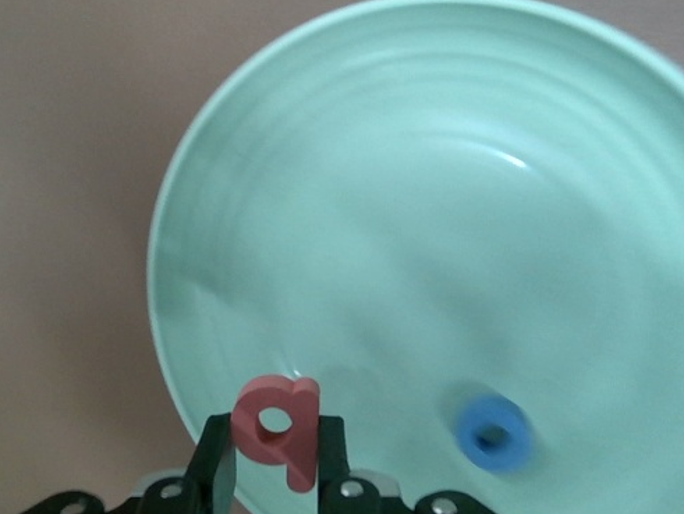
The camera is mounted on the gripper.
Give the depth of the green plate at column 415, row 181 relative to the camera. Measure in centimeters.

18.0 centimetres

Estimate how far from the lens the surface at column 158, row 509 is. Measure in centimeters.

10.9 centimetres

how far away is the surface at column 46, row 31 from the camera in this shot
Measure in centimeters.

21.7 centimetres

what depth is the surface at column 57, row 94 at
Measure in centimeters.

22.2 centimetres

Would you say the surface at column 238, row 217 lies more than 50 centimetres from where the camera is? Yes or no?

No

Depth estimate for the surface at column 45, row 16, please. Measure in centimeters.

21.6 centimetres

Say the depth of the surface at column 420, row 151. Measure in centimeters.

17.8 centimetres

